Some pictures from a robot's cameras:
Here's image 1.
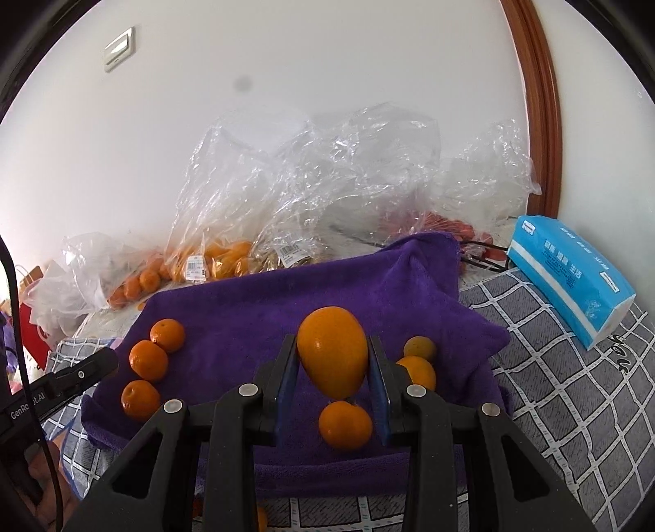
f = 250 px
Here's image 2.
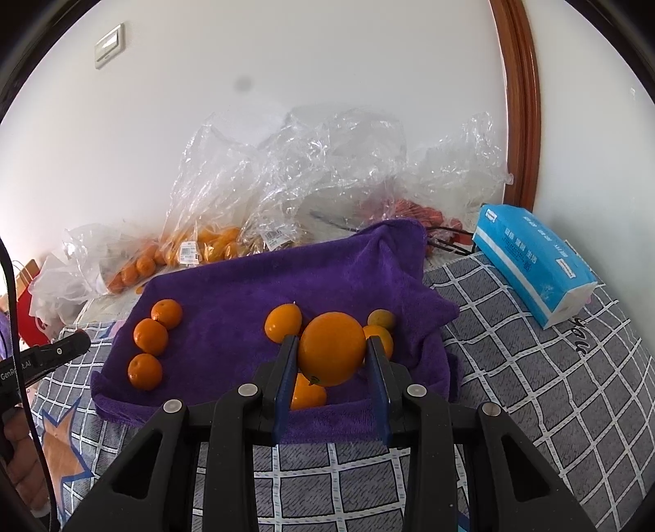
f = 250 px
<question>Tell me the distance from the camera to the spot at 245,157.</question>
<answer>33.9 centimetres.</answer>
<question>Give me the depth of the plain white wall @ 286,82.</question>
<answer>31.4 centimetres.</answer>
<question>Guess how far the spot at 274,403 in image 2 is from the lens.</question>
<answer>6.9 centimetres.</answer>
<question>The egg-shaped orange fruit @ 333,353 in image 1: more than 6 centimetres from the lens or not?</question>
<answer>Yes.</answer>
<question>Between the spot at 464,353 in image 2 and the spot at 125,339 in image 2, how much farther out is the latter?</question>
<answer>3.3 centimetres.</answer>
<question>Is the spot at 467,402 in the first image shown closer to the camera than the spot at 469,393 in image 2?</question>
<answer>Yes.</answer>
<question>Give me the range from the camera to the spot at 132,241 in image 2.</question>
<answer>34.5 centimetres.</answer>
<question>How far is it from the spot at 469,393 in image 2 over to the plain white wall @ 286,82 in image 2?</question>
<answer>47.1 centimetres.</answer>
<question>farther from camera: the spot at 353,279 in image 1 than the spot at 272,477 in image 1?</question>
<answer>Yes.</answer>
